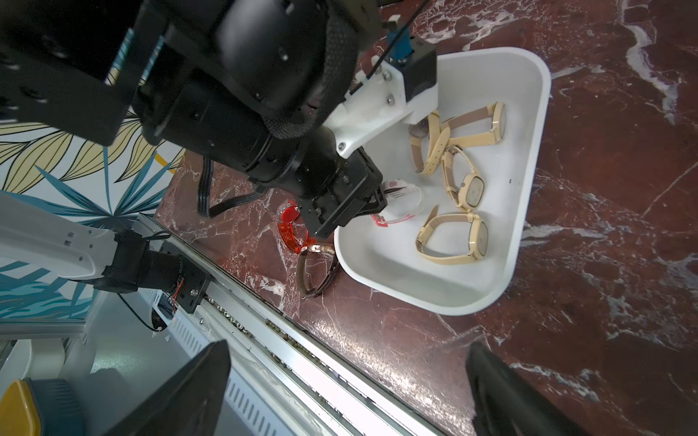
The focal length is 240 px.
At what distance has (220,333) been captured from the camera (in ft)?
1.282

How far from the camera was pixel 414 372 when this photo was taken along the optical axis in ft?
0.822

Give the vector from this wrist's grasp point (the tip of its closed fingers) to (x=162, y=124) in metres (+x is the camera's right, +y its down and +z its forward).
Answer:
(-0.086, -0.090, 0.020)

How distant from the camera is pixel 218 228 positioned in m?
0.484

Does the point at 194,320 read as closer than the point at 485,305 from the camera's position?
No

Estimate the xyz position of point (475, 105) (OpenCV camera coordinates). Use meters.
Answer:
(0.157, -0.121, 0.291)

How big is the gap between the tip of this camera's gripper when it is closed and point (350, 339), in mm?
216

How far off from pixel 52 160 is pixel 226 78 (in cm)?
72.2

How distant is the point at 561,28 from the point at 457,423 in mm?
409

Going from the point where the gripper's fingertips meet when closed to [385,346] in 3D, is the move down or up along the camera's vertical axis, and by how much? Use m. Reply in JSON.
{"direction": "down", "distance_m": 0.085}

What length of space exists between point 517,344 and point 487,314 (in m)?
0.030

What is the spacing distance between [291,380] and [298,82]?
329 mm

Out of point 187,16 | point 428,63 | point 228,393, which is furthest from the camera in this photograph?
point 228,393

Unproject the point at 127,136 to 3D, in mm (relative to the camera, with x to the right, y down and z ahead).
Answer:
(-542, -184, 617)

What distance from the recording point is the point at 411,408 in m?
0.244

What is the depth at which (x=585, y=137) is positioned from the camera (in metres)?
0.240

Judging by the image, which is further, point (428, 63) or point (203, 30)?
point (428, 63)

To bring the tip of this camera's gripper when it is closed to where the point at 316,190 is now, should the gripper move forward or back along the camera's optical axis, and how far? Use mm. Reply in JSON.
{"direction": "forward", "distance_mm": 91}

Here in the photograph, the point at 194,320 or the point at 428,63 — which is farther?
the point at 194,320

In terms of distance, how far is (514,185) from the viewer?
251 millimetres

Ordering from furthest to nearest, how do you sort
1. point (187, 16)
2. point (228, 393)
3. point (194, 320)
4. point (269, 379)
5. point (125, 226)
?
point (125, 226)
point (194, 320)
point (228, 393)
point (269, 379)
point (187, 16)

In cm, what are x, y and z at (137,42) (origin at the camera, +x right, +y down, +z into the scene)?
(-7.4, -5.8, 8.8)

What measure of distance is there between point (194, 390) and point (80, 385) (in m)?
0.760

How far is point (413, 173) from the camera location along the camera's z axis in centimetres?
31.1

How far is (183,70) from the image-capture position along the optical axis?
105 millimetres

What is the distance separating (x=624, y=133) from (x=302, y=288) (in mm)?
368

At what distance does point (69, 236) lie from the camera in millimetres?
316
